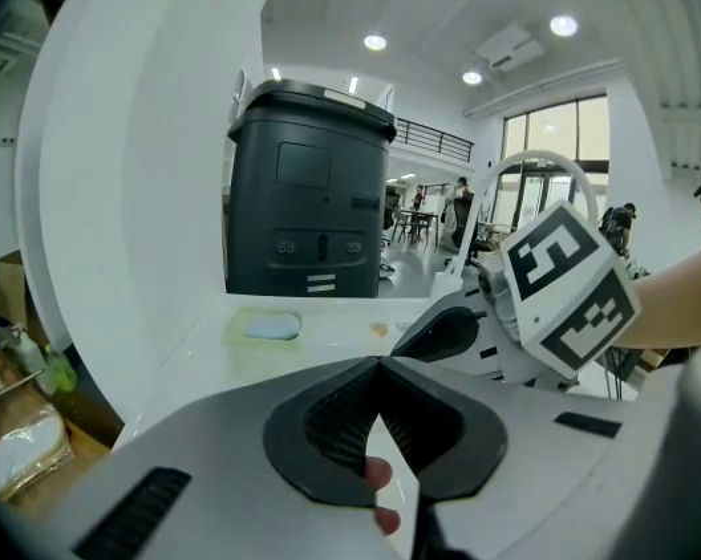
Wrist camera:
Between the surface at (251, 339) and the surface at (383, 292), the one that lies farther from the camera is the surface at (383, 292).
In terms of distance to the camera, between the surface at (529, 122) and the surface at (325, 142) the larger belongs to the surface at (529, 122).
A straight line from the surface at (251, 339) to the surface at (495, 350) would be 30 centimeters long.
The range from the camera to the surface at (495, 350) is 12 centimeters.
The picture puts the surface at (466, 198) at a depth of 237 centimeters.
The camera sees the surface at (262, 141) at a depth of 47 centimeters.
